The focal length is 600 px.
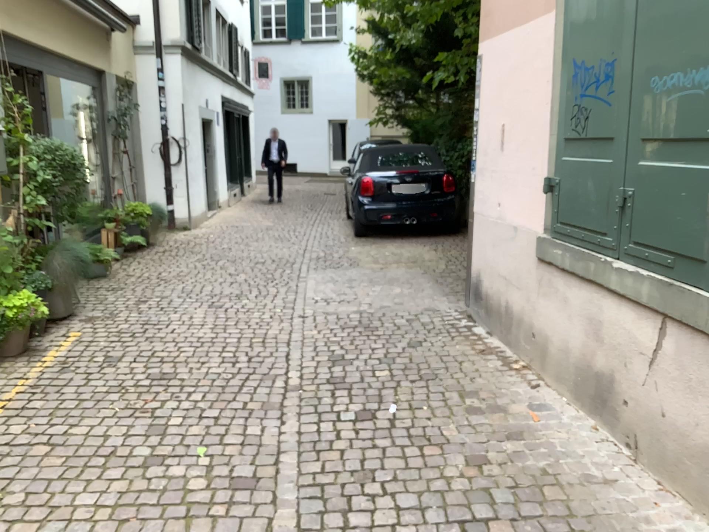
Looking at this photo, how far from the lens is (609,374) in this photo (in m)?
2.93

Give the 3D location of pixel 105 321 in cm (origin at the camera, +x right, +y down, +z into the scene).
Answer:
(-200, 45, 489)

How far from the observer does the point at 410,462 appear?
2791 mm

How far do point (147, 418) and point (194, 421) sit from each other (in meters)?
0.27

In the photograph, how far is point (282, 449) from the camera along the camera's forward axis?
2934 millimetres

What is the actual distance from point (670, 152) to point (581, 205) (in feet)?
2.41

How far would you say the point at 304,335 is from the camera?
4.67 meters

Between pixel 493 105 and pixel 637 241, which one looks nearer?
pixel 637 241

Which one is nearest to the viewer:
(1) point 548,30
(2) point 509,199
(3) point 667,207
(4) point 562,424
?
(3) point 667,207

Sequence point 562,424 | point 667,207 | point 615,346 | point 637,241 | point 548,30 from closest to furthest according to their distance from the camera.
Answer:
point 667,207 → point 637,241 → point 615,346 → point 562,424 → point 548,30

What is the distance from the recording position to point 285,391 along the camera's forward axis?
3.64m

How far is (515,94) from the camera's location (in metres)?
3.95

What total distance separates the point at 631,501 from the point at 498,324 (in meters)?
2.05

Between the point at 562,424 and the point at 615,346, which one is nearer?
the point at 615,346

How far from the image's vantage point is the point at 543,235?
3.62m

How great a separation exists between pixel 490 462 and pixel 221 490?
1.23m

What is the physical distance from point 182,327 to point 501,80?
306 centimetres

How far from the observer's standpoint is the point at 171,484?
8.59 ft

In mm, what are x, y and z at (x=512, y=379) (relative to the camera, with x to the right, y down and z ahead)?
(1017, 703, 3697)

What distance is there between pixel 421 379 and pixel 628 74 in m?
2.07

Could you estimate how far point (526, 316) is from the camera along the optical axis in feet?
12.9

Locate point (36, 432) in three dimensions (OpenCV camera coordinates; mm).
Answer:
(-1602, 850, 3053)

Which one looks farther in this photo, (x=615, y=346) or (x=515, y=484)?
(x=615, y=346)
